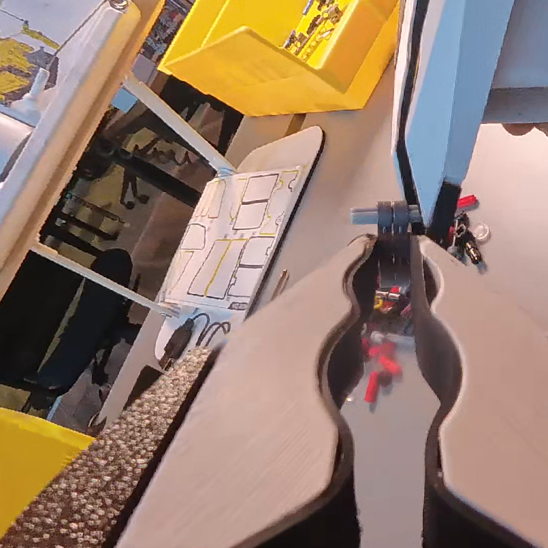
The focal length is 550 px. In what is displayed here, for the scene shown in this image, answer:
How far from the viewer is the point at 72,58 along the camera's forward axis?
1.353ft

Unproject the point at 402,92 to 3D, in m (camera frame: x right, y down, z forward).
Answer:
(0.039, -0.053, 0.161)

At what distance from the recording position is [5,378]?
215.9cm

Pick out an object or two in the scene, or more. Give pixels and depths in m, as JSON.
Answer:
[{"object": "stand", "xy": [47, 139], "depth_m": 0.385}]

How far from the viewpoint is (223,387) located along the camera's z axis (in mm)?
91

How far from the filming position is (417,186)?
5.46 inches

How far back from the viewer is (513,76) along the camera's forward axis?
5.26 inches

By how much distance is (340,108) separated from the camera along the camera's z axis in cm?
44.8

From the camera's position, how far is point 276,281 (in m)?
0.417

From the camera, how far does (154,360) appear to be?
557 millimetres
